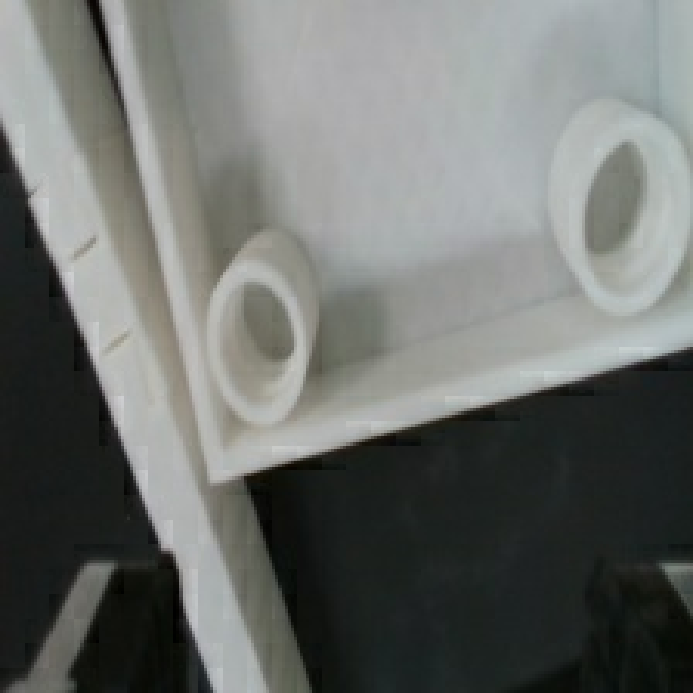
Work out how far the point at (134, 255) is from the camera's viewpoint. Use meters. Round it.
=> Roughly 0.17 meters from the viewpoint.
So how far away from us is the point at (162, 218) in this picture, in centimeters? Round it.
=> Close to 15 centimeters.
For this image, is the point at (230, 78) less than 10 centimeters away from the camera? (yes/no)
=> No
